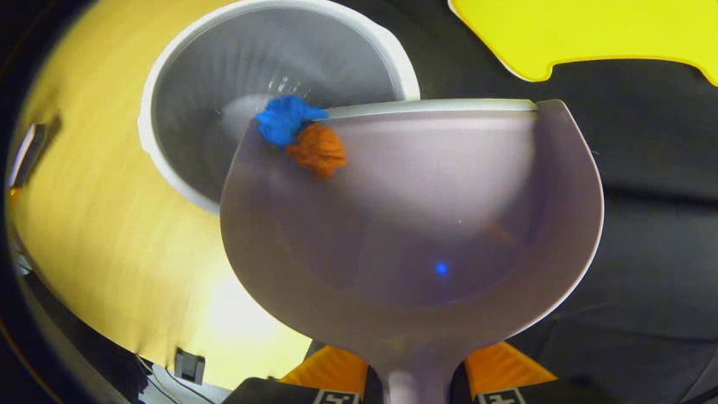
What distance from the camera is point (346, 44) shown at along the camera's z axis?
0.24 meters

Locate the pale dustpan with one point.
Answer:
(414,232)

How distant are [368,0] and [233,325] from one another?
1.830ft

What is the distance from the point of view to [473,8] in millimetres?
186

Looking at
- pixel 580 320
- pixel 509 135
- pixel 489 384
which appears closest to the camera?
pixel 489 384

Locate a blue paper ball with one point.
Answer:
[284, 118]

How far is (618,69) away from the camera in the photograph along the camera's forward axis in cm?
13.5

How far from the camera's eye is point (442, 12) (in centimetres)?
21.9

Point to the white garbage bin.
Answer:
[208,69]

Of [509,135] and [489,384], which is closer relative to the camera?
[489,384]

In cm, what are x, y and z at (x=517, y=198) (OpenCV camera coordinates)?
(9.6, -0.3, 14.7)

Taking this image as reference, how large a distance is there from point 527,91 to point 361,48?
0.675 ft

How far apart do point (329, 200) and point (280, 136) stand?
0.200ft

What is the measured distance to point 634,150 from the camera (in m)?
0.21

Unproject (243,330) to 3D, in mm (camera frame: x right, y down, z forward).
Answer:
(-201, 230, 374)

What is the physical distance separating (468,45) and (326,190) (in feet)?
0.82

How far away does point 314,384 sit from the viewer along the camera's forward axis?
0.08 metres

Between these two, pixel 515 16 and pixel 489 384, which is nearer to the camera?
pixel 489 384

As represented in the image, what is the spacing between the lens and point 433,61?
0.32 m

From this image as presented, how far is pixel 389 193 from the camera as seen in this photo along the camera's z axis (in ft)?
0.56

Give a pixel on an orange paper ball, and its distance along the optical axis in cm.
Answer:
(318, 148), 17.6 cm

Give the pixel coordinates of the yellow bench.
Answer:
(97,232)
